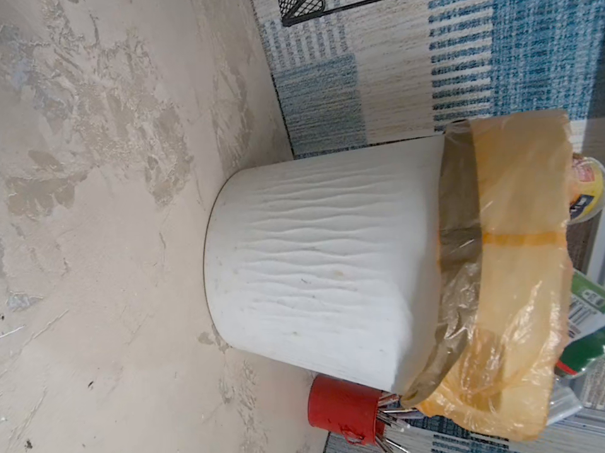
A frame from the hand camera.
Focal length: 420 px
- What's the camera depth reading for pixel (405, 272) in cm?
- The camera sees pixel (405, 272) at a depth of 37.6 cm.
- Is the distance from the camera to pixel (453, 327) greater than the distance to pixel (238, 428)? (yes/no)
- No
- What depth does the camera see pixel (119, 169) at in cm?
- The z-distance from the camera to pixel (119, 169) is 34.3 cm.
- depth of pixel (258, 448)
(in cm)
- Relative to the camera, pixel (258, 448) sits at a depth of 60.3 cm.
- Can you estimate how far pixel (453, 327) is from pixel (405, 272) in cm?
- The distance separating pixel (405, 272) and pixel (453, 327) is roughly 5.1 cm.
